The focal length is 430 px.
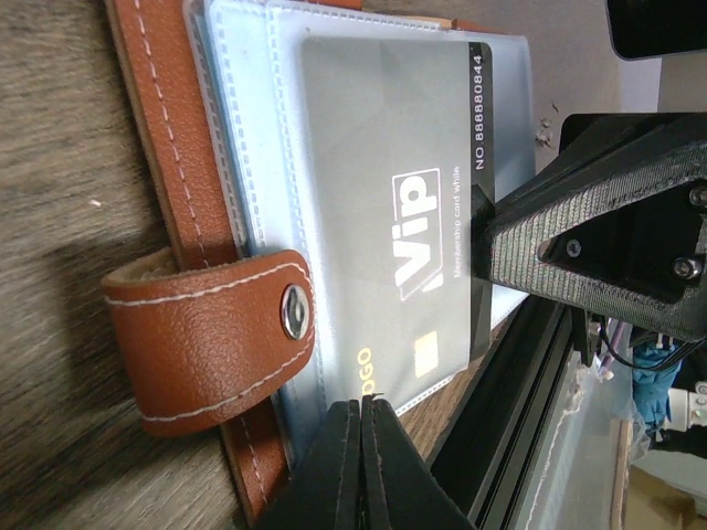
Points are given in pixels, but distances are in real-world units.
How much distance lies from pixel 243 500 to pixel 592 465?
0.429 meters

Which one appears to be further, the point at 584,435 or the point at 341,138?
the point at 584,435

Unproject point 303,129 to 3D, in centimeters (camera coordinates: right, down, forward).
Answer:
(-1.0, -2.5, 7.8)

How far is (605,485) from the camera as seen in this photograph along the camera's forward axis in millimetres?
495

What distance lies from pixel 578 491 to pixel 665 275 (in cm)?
29.4

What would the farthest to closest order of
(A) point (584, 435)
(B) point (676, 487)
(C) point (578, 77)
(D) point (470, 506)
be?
(B) point (676, 487), (A) point (584, 435), (C) point (578, 77), (D) point (470, 506)

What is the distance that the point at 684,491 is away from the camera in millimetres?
2929

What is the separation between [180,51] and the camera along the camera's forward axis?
0.063 meters

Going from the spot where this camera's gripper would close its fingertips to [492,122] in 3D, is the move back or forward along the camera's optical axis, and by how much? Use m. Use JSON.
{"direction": "forward", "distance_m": 0.024}

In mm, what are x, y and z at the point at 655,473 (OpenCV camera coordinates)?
(2079, 1427, 2987)

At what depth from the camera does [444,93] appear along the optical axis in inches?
4.10

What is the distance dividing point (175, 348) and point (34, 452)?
0.022m

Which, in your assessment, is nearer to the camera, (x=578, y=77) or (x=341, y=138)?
(x=341, y=138)

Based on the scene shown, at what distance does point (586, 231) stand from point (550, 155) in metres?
0.140

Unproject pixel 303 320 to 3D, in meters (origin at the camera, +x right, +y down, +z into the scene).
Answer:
(-0.009, 0.009, 0.075)

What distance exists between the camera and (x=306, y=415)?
0.086m

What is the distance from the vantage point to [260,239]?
7.3 centimetres

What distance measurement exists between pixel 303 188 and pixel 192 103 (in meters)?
0.023

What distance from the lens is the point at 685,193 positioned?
12.2 cm

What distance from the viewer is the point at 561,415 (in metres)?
0.280

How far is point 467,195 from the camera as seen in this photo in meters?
0.116

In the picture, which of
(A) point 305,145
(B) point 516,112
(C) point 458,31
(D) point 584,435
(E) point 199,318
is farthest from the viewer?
(D) point 584,435

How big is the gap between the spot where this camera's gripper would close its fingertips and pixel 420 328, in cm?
3.0

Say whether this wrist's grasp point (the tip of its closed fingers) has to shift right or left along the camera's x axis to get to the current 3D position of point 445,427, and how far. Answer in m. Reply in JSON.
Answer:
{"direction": "right", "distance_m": 0.032}

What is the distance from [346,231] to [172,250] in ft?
0.114

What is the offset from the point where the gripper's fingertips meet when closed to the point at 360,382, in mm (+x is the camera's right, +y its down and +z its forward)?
(0, -9, 3)

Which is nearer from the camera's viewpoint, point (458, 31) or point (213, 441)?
point (213, 441)
